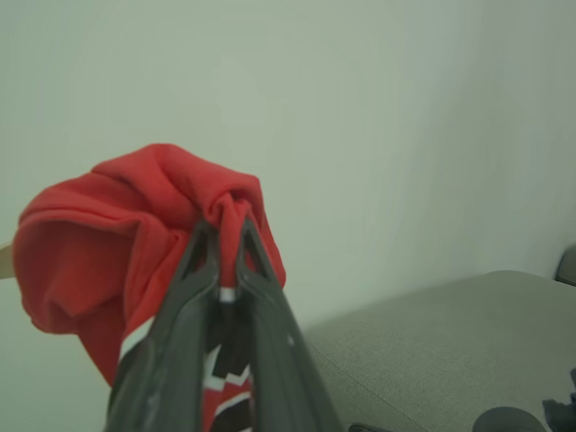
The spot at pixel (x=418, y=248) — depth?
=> About 93.6 cm
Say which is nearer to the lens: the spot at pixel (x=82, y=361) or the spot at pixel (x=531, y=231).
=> The spot at pixel (x=82, y=361)
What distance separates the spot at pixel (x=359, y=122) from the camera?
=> About 67.5 cm
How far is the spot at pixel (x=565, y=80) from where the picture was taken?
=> About 117.0 cm
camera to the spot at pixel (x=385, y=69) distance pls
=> About 67.9 cm
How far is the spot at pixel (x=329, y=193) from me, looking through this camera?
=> About 67.9 cm
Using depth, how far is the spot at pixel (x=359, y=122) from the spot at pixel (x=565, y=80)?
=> About 89.7 cm
